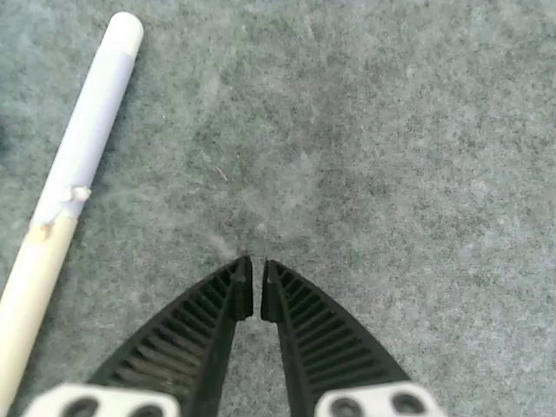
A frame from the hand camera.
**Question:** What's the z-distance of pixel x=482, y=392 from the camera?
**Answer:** Around 0.167 metres.

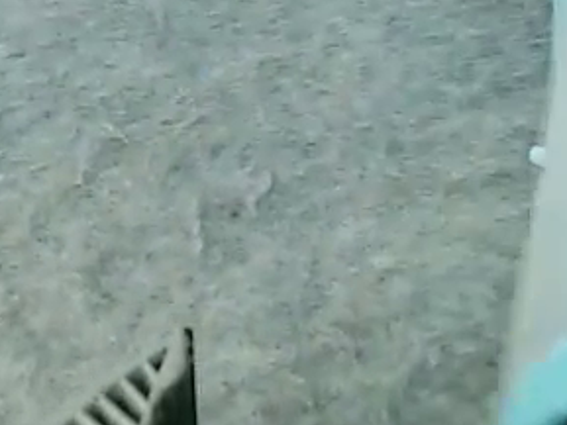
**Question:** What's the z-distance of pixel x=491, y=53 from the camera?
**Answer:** Around 0.244 metres.

